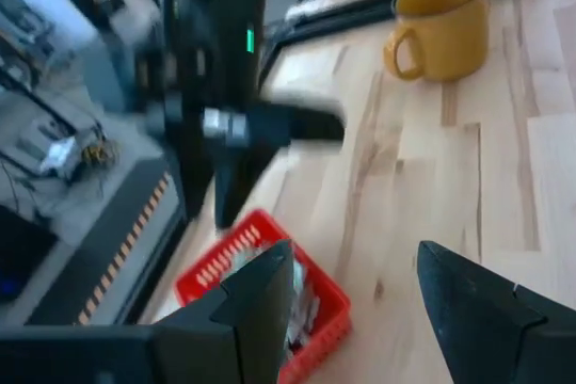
If you had to nudge the yellow mug out of the gripper's reach, which direction, right or left, in the camera frame would you nudge it?
1. right
2. left
Answer: 1.
From the viewpoint of someone looking out from the camera, is the yellow mug on their right or left?
1. right
2. left
Answer: 1.
